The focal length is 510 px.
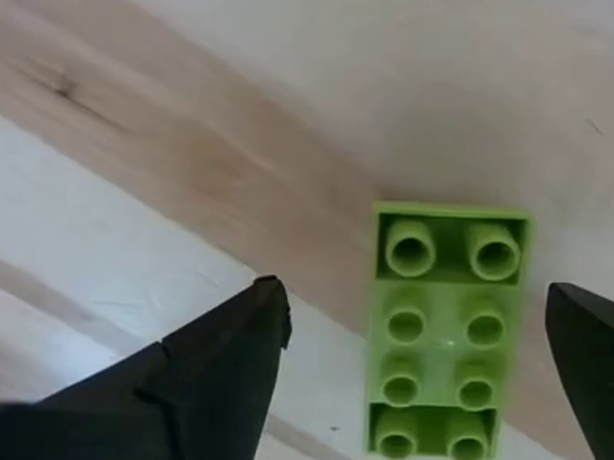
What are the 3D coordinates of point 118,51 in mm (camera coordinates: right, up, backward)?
(-40, 38, -113)

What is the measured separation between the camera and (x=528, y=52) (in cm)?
10.0

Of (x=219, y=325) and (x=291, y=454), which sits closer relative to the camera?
(x=219, y=325)

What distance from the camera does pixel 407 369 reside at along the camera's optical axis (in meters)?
0.11

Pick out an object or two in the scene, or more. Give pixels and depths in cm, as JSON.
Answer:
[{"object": "lime green brick", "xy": [446, 328], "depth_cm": 10.6}]

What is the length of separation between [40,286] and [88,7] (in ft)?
0.23

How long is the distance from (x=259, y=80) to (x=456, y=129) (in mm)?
44

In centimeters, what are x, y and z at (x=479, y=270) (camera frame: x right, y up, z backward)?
(3.4, -0.8, -9.7)

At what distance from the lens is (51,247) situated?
135 millimetres

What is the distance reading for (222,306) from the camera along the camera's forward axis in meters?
0.09

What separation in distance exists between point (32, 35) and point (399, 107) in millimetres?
80

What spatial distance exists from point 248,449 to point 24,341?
90mm

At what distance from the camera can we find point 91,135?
12.1cm

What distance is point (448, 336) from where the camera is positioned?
10.6cm

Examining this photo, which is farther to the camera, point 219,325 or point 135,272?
point 135,272

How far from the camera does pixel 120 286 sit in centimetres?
13.7

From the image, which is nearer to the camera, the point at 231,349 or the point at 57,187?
the point at 231,349

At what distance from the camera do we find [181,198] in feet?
0.41
